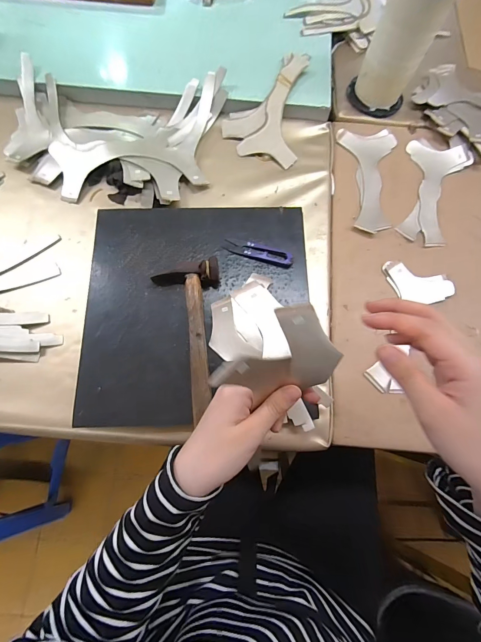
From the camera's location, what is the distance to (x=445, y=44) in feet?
1.955

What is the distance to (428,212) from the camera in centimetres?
50.5

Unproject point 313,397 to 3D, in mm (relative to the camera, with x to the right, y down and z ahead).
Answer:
(64, 67, 284)

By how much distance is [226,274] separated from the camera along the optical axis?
442 mm

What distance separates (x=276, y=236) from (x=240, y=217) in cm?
5.9

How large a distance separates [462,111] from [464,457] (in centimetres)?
58.0

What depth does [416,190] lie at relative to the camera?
0.515m

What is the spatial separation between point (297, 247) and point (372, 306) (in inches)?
8.52

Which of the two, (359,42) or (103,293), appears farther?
(359,42)

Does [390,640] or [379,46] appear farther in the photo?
[390,640]

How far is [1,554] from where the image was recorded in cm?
96.5

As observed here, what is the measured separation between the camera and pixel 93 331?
420mm

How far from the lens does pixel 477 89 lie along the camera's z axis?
554mm

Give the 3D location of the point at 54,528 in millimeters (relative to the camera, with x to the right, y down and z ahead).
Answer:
(-587, 656, 1025)

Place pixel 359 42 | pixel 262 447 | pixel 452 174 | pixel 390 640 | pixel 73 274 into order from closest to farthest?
pixel 262 447, pixel 73 274, pixel 452 174, pixel 359 42, pixel 390 640

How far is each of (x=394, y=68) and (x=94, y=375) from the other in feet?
2.013

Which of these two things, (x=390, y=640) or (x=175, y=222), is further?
(x=390, y=640)

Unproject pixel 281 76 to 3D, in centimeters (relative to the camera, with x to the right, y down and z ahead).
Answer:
(6.5, -38.9, 51.7)

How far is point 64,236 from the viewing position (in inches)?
18.70

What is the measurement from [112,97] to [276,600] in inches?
28.95

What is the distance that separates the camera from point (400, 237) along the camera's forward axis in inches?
19.36

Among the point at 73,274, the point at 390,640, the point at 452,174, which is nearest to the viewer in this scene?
the point at 73,274

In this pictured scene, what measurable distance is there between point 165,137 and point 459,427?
53.9cm
